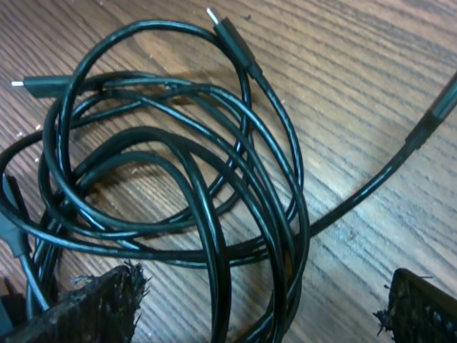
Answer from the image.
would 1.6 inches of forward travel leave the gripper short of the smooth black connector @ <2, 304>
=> No
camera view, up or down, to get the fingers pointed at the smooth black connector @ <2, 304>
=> Down
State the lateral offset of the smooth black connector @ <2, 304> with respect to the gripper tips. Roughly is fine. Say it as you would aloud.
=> Five inches left
